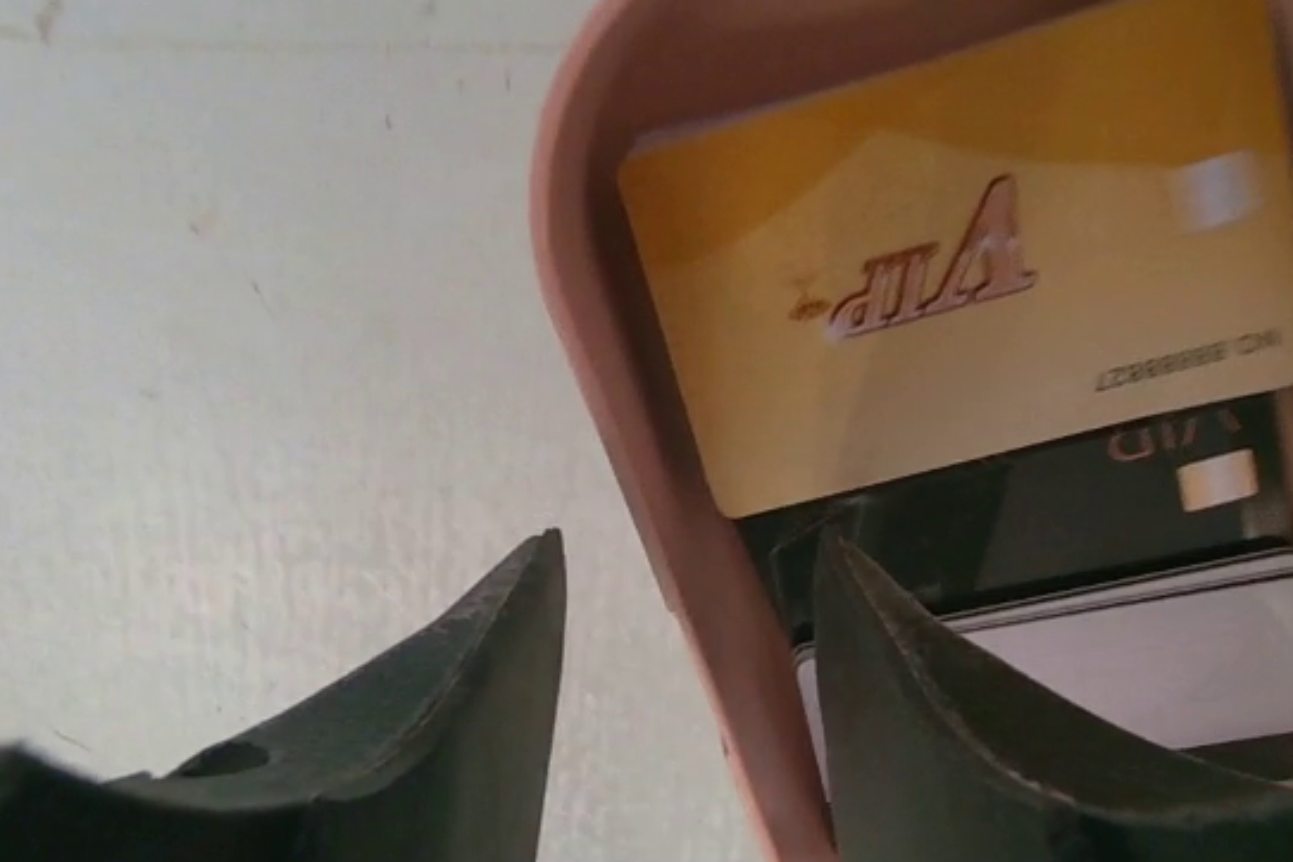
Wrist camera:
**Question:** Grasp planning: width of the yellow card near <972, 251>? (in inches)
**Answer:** Something like 2.2 inches.

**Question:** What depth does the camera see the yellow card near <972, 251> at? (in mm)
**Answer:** Looks like 143 millimeters.

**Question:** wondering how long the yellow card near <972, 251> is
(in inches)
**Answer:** I'd guess 3.5 inches.

